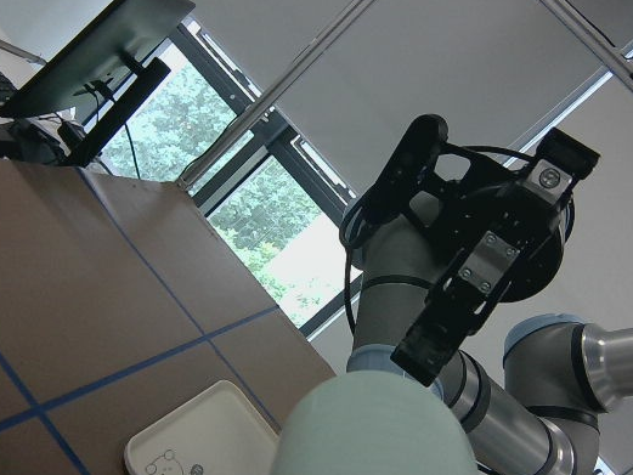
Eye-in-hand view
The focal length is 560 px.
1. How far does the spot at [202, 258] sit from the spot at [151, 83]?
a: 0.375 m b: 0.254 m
a
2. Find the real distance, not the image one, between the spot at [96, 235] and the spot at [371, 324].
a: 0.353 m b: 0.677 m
b
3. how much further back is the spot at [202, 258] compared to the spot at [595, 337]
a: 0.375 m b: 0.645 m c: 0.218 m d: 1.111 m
b
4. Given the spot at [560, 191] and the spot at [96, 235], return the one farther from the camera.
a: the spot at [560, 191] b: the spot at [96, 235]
b
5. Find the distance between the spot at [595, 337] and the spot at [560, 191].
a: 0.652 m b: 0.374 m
b
